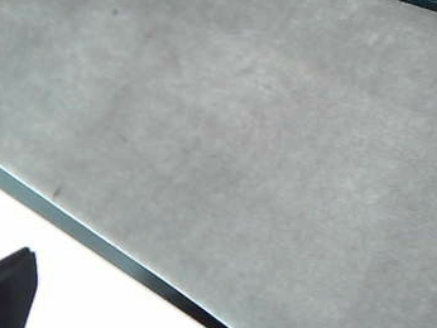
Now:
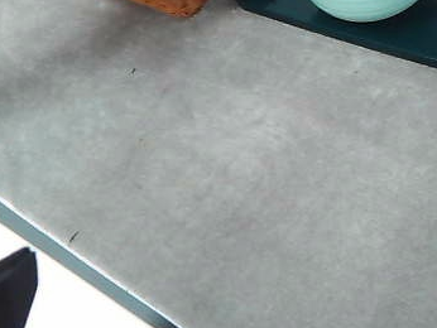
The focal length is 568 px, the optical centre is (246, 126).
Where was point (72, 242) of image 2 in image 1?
[56, 197]
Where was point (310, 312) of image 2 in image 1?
[301, 269]
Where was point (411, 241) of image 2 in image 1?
[405, 197]
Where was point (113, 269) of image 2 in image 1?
[99, 224]
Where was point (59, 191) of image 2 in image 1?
[41, 143]
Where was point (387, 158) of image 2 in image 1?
[382, 110]
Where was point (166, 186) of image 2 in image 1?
[152, 138]
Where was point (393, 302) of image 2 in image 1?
[386, 259]
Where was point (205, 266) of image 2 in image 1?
[194, 222]
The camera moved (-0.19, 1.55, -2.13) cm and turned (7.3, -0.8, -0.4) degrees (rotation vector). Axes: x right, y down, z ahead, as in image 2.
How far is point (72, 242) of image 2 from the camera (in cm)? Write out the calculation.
Match in image 1: (56, 197)
Lens distortion: small
Corrected for the turn = (56, 197) rotated by (-7.3, 0.8, 0.4) degrees = (60, 270)
Disparity in y = 270 − 242 = 28 px
Pixels from centre = 270 − 126 = 144 px
Depth = (focal length × move down − pixels from centre × move ahead) ÷ disparity = (568 × 1.55 − 144 × (-2.13)) ÷ 28 = (880.4 − (-306.72)) ÷ 28 = 1187.12 ÷ 28 = 42.4 cm
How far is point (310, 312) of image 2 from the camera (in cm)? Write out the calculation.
Match in image 1: (301, 269)
Lens distortion: small
Corrected for the turn = (301, 269) rotated by (-7.3, 0.8, 0.4) degrees = (310, 350)
Disparity in y = 350 − 312 = 38 px
Pixels from centre = 350 − 126 = 224 px
Depth = (focal length × move down − pixels from centre × move ahead) ÷ disparity = (568 × 1.55 − 224 × (-2.13)) ÷ 38 = (880.4 − (-477.12)) ÷ 38 = 1357.52 ÷ 38 = 35.7 cm
